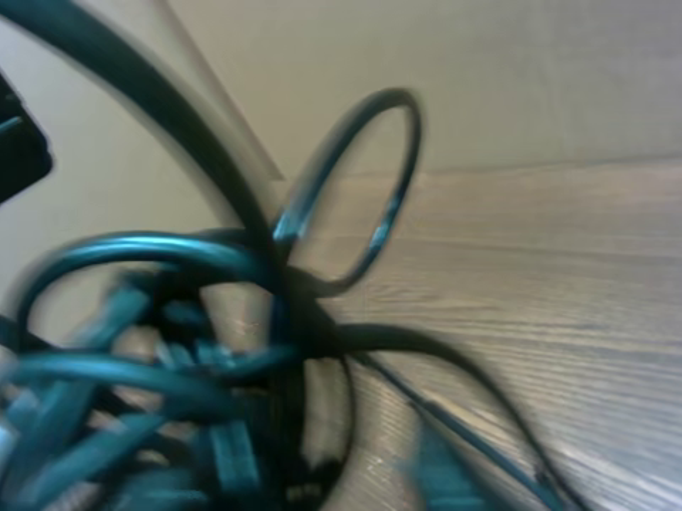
Judging by depth only, is the spot at pixel <539, 56> nearer to the viewer than the spot at pixel <466, 486>? Return a boolean. False
Of the spot at pixel <618, 405> and the spot at pixel <534, 173>, which lies nearer to the camera? The spot at pixel <618, 405>.
what is distance of the spot at pixel <196, 227> to the camera
(in millimetres) 1032 mm.
Is it the spot at pixel <385, 88> or the spot at pixel <561, 67> that's closer to the camera? The spot at pixel <561, 67>.
